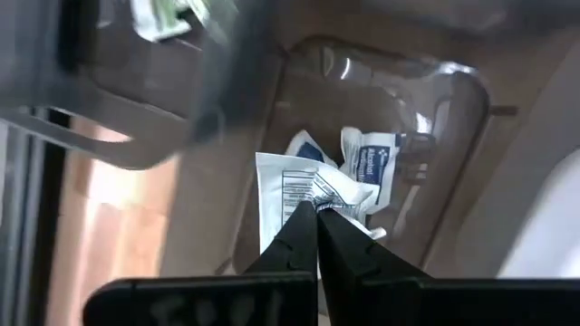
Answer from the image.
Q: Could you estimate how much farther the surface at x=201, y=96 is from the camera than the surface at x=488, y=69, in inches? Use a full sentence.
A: The difference in camera distance, the surface at x=201, y=96 minus the surface at x=488, y=69, is 1.2 in.
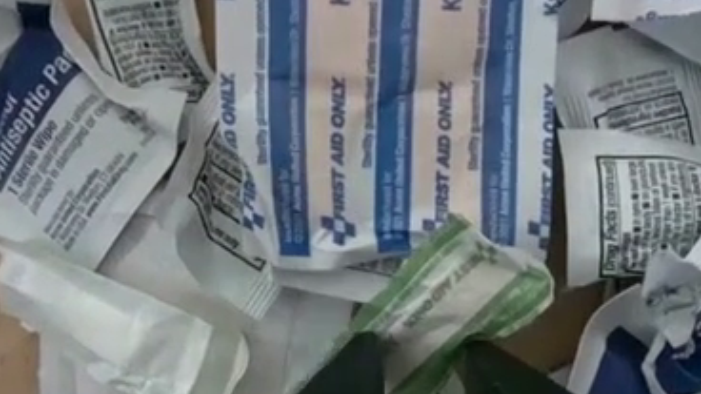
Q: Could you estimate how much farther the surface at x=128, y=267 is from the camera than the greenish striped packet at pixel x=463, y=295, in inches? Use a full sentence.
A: The difference in camera distance, the surface at x=128, y=267 minus the greenish striped packet at pixel x=463, y=295, is 1.0 in.
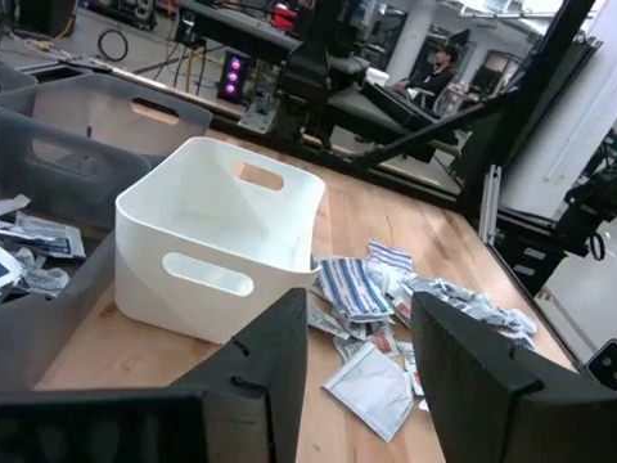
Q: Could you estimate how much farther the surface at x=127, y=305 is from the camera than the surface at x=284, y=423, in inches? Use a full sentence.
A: The difference in camera distance, the surface at x=127, y=305 minus the surface at x=284, y=423, is 8.8 in.
